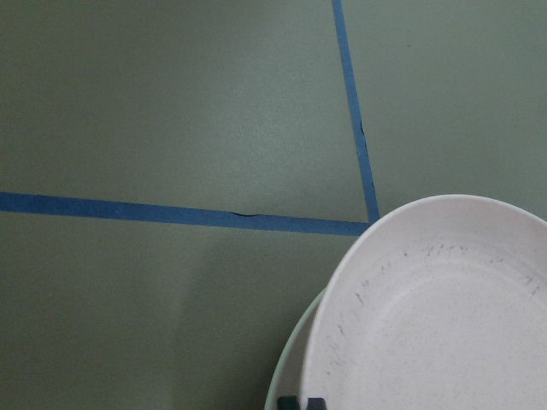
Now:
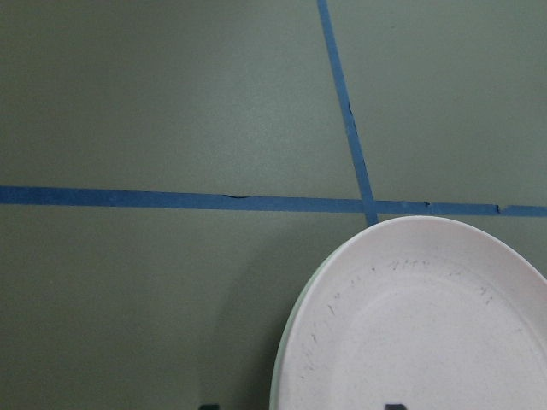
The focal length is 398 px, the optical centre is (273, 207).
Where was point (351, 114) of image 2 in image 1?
[363, 134]
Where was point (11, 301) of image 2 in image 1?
[9, 313]
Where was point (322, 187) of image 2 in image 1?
[330, 208]
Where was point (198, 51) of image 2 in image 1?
[213, 62]
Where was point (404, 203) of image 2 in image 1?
hidden
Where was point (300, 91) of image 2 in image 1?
[313, 108]
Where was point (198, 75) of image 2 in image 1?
[212, 87]
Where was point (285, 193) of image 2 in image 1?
[292, 213]
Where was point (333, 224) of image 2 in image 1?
[339, 247]
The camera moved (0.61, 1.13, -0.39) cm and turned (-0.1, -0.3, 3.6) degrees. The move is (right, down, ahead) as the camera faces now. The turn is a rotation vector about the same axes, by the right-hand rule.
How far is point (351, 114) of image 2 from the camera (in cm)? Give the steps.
Same point in image 1: (363, 134)
Lens distortion: small
Without the rotation = (363, 134) rotated by (0.1, 0.3, -3.6) degrees = (360, 128)
Disparity in y = 128 - 114 = 14 px
Pixels from centre = 128 - 207 = -79 px
Depth = (focal length · move down - pixels from centre · move ahead) / disparity = (398 · 1.13 - (-79) · (-0.39)) / 14 = (449.74 - 30.81) / 14 = 418.93 / 14 = 29.9 cm
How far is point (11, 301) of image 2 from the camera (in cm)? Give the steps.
Same point in image 1: (9, 313)
Lens distortion: small
Without the rotation = (9, 313) rotated by (0.1, 0.3, -3.6) degrees = (19, 328)
Disparity in y = 328 - 301 = 27 px
Pixels from centre = 328 - 207 = 121 px
Depth = (focal length · move down - pixels from centre · move ahead) / disparity = (398 · 1.13 - 121 · (-0.39)) / 27 = (449.74 - (-47.19)) / 27 = 496.93 / 27 = 18.4 cm
